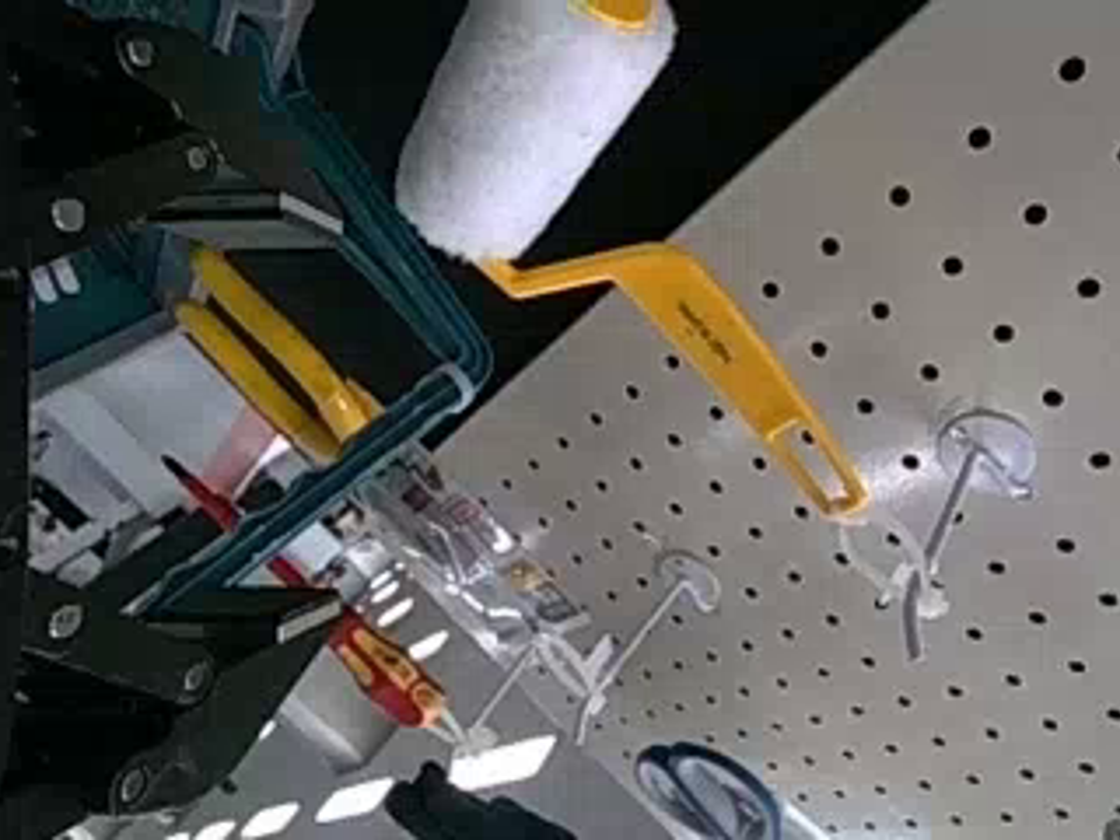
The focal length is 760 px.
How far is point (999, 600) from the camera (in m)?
0.313
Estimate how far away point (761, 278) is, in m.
0.284
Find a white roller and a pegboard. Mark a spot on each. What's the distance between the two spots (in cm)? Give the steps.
White roller: pixel (544, 78), depth ~ 16.0 cm
Pegboard: pixel (1065, 232), depth ~ 23.0 cm
Offset across the image ~ 14.9 cm
Depth offset = 23.0 - 16.0 = 7.0 cm
Distance = sqrt(offset across the image**2 + depth offset**2) = sqrt(14.9**2 + 7.0**2) = 16.5 cm
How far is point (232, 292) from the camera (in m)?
0.313
